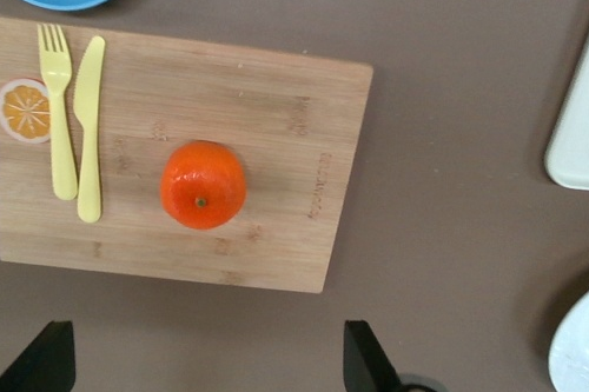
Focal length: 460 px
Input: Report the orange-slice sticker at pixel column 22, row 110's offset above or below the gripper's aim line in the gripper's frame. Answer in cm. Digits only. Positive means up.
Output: 8.4
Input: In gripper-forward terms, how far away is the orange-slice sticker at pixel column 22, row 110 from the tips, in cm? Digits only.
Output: 24.5
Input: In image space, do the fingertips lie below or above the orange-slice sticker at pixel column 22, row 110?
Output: below
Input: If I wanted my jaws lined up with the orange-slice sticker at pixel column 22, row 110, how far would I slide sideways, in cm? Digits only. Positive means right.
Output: -18.1
